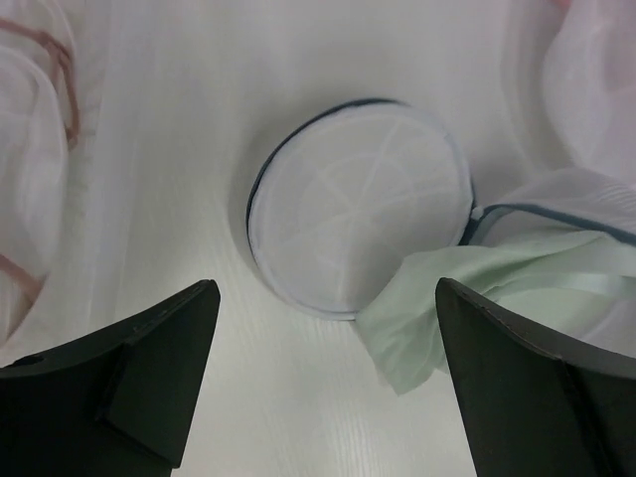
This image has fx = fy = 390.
Between the spot at pixel (509,93) and the spot at pixel (528,225), the one closer to the camera is the spot at pixel (528,225).
From the viewpoint of this photo, the spot at pixel (292,47) is 254 mm away.
The spot at pixel (462,358) has a depth from the camera of 119 mm.
Seen from the camera, the spot at pixel (63,417) lies at a depth of 64 mm.
The spot at pixel (105,344) appears at a camera distance of 84 mm.
